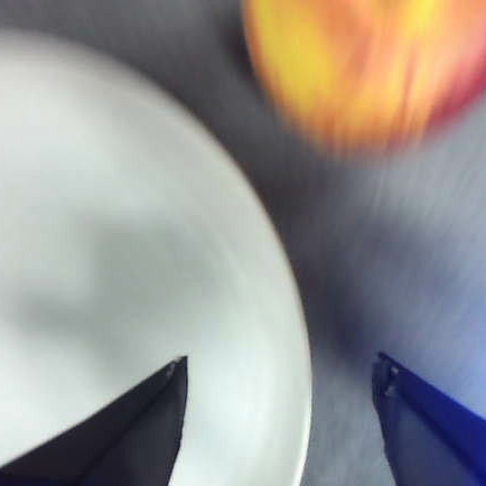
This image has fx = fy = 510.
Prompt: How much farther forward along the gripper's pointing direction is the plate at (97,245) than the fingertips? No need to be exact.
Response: 6 cm

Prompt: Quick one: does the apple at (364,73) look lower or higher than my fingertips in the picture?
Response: Higher

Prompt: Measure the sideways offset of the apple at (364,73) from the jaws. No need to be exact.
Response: Right 2 cm

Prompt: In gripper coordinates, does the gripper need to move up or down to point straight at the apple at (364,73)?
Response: Up

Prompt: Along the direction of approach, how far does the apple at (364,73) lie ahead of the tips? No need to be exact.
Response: 1 cm

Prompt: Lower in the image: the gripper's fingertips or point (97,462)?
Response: Point (97,462)

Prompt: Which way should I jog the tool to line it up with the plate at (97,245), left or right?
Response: Left

